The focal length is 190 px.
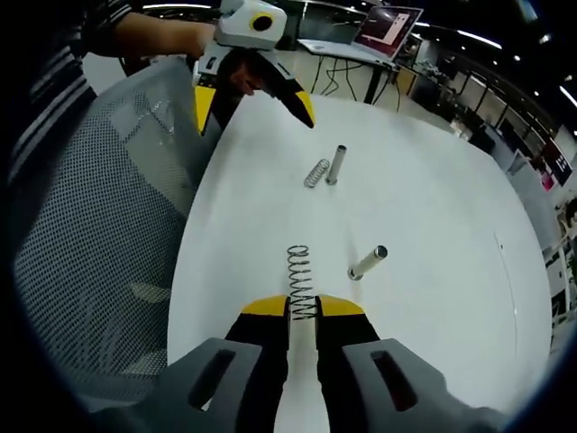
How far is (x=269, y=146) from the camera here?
0.961 feet

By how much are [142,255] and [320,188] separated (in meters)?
0.235

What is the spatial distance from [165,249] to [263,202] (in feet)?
0.448

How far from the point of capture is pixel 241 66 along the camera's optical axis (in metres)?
0.193

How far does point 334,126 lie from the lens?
361 millimetres

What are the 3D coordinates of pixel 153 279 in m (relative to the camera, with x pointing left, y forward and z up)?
(0.159, 0.163, -0.073)

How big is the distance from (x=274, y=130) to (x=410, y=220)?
274 mm

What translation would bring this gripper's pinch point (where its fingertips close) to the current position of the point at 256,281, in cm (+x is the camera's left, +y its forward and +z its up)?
(4.1, 4.5, -0.2)

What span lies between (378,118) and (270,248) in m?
0.452

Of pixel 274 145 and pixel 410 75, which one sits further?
pixel 410 75

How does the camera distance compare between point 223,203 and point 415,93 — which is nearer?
point 223,203

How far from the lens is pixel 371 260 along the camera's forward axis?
0.145 m

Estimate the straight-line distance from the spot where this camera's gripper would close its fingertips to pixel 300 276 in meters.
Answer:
0.053

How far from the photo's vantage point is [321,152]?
299 millimetres

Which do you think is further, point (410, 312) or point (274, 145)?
point (274, 145)

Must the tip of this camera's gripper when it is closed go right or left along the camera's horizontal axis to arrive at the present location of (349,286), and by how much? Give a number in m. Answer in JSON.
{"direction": "right", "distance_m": 0.050}

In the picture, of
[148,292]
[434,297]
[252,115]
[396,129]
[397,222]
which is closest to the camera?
[148,292]

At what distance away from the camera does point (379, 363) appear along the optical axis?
0.045 m

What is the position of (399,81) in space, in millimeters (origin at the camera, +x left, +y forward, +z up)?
(-2565, 3345, 3252)

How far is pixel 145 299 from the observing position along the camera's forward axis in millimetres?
144

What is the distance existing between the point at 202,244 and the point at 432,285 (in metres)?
0.275

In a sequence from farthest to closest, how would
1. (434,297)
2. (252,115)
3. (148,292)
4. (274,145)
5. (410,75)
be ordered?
(410,75) > (252,115) > (274,145) > (434,297) > (148,292)

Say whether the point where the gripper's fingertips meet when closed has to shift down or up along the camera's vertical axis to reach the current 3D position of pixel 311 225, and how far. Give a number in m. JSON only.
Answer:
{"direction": "up", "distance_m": 0.049}

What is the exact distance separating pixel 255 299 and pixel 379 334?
4.97 inches

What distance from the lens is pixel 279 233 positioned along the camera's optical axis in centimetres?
20.5

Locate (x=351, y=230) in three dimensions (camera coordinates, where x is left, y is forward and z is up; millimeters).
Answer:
(-65, 217, -19)

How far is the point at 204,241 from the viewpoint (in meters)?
0.188
